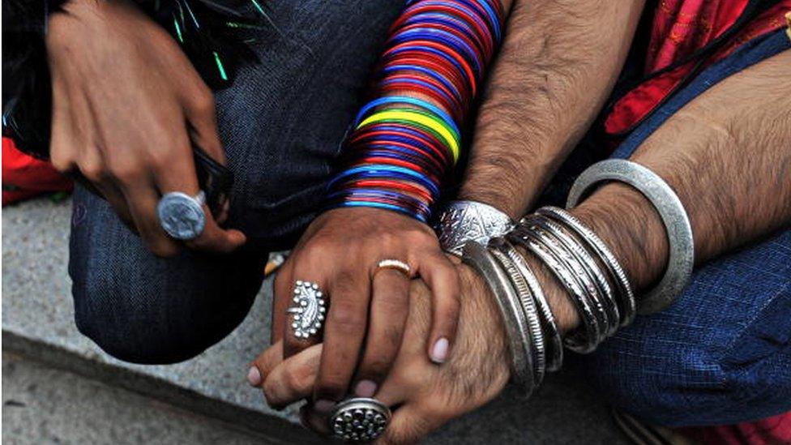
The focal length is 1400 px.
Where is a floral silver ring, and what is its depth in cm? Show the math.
Pixel: (307, 309)
Edges: (305, 338), (308, 281)
Apparent span = √((308 - 305)² + (338 - 281)²) = 57 px
Real span ≈ 2.9 cm
Depth = focal length · real span / apparent span = 1400 · 2.9 / 57 = 71.2 cm
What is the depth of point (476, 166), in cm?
82.2
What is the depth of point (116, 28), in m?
0.737
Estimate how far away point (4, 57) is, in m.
0.745
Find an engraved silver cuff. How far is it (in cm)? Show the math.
Pixel: (470, 224)
Edges: (435, 229), (510, 218)
Apparent span = √((510 - 435)² + (229 - 218)²) = 76 px
Real span ≈ 4.2 cm
Depth = focal length · real span / apparent span = 1400 · 4.2 / 76 = 77.4 cm
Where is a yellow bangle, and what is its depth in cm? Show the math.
Pixel: (419, 121)
Edges: (374, 113), (458, 141)
Apparent span = √((458 - 374)² + (141 - 113)²) = 89 px
Real span ≈ 4.9 cm
Depth = focal length · real span / apparent span = 1400 · 4.9 / 89 = 77.1 cm
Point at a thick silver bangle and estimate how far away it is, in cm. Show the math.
Pixel: (667, 216)
Edges: (612, 159), (685, 285)
Apparent span = √((685 - 612)² + (285 - 159)²) = 146 px
Real span ≈ 7.6 cm
Depth = focal length · real span / apparent span = 1400 · 7.6 / 146 = 72.9 cm
